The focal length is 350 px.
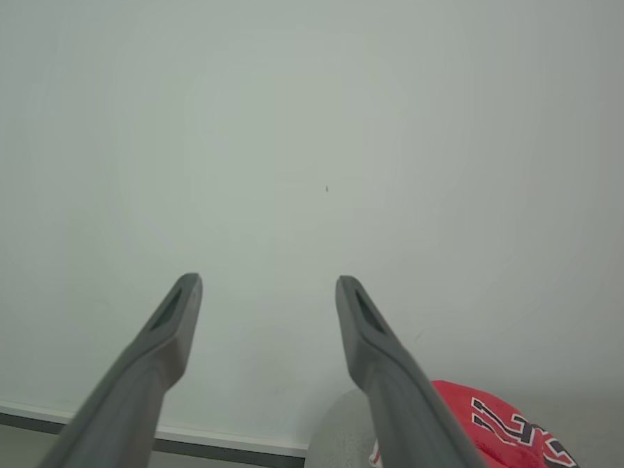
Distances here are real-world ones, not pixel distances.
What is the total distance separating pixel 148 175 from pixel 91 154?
0.331 ft

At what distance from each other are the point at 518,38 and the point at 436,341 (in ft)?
1.52

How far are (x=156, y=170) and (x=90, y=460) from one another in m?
0.55

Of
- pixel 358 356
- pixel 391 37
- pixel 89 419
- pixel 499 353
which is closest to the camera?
pixel 89 419

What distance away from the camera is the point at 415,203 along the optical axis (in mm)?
547

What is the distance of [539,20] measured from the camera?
0.48m

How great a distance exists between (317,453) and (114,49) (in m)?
0.65

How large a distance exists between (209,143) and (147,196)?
0.14m

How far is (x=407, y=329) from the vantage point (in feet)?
1.97

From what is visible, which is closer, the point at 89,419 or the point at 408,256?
the point at 89,419

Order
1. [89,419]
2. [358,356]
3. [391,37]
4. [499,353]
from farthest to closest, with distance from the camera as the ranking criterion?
[499,353] > [391,37] > [358,356] > [89,419]

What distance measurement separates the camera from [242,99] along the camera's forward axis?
510 millimetres

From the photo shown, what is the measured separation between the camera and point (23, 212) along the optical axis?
1.803 ft

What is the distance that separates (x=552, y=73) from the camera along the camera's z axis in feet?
1.64

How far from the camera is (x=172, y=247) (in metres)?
0.56

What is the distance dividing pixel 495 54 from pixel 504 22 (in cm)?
3.9

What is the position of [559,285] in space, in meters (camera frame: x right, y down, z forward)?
(0.392, 0.083, 0.574)

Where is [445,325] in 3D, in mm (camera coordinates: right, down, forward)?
(225, 158, 598)

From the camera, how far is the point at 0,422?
2.173 ft

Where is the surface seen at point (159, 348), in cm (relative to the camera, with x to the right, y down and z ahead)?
(-3.5, 2.6, 7.1)

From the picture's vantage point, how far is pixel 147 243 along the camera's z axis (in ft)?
1.85

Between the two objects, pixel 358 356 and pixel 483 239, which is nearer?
pixel 358 356

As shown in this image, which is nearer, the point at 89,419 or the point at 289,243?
the point at 89,419
